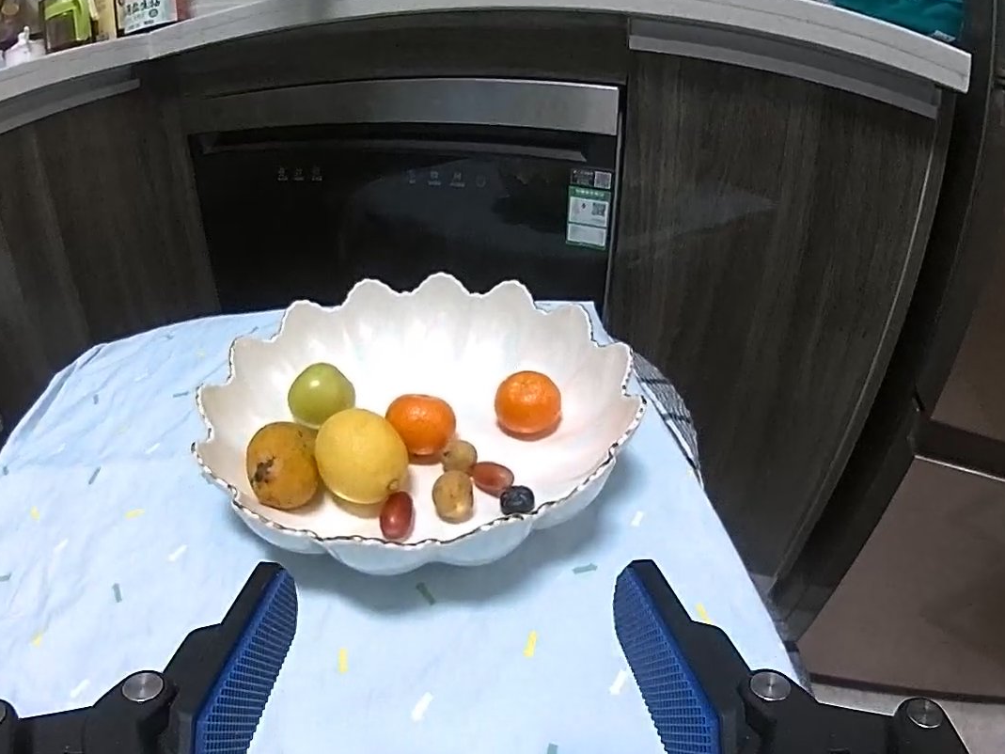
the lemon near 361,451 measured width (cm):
5
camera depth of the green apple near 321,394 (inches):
15
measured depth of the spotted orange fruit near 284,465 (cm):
32
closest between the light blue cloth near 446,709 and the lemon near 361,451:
light blue cloth
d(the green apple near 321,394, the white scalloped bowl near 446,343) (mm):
122
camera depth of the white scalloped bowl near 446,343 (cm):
47
